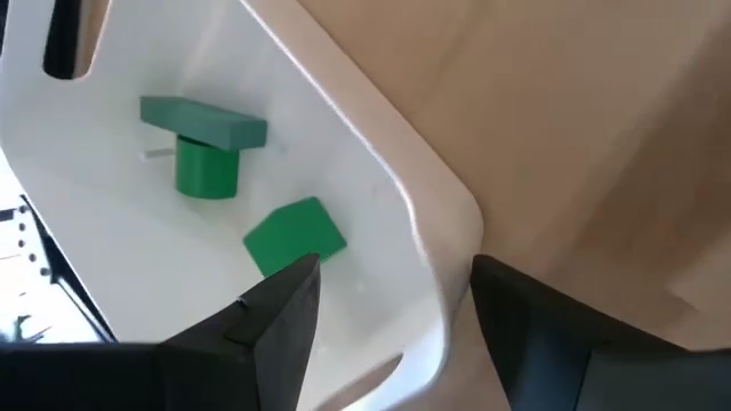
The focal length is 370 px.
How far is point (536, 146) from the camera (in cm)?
13.8
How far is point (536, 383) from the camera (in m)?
0.076
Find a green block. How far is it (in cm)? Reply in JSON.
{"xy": [295, 233], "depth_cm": 18.0}
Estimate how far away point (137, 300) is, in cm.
20.5
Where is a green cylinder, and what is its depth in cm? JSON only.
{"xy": [207, 164], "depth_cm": 20.0}
